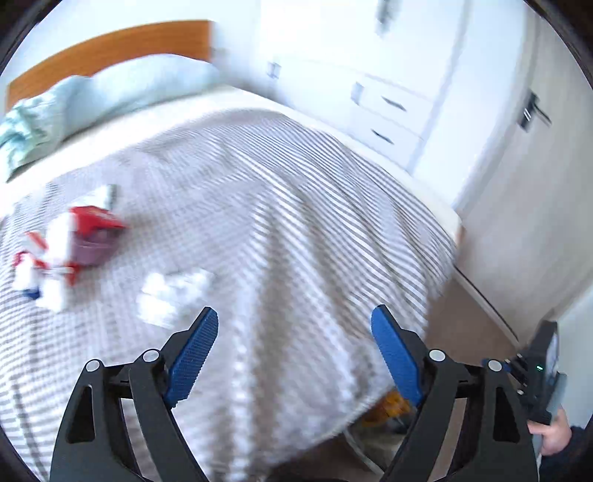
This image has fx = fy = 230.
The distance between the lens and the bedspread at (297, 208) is 37 cm.
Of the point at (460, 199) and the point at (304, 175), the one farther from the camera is the point at (460, 199).
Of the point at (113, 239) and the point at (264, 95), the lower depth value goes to the point at (113, 239).
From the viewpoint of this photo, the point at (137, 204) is 34 cm away.
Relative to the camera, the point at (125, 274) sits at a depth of 24 cm.
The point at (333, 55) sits 102 cm from the camera.
